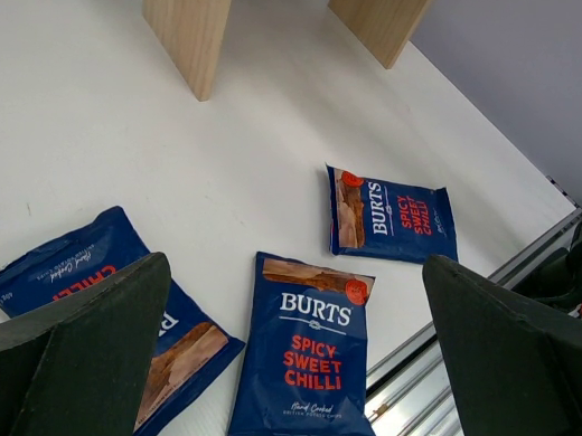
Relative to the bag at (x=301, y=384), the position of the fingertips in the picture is higher.
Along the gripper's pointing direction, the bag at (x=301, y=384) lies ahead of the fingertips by 0.053 meters.
